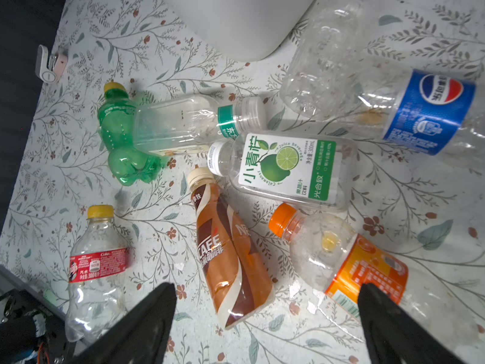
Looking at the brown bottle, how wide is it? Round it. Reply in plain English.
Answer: That'd be about 0.05 metres.
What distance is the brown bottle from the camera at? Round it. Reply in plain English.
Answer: 0.19 metres.
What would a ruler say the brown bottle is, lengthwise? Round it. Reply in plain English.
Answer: Roughly 0.16 metres at its longest.
